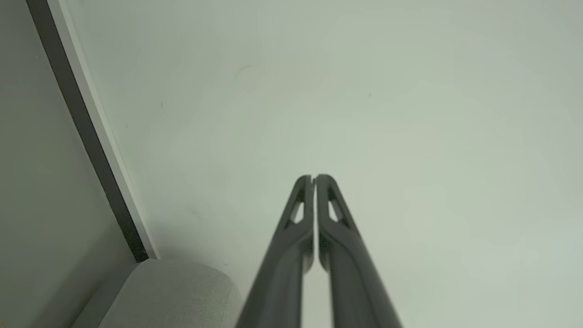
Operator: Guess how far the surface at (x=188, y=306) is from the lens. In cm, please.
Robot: 60.7 cm
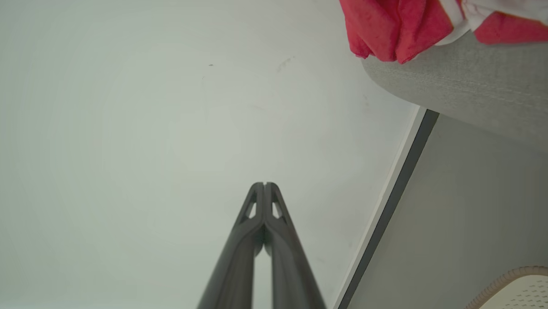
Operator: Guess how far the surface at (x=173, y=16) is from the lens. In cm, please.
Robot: 47.6 cm
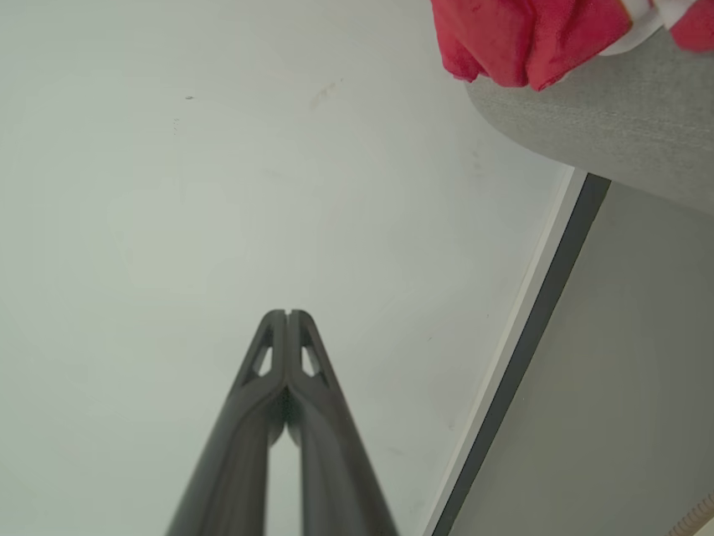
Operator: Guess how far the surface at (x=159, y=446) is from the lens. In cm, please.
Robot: 70.1 cm
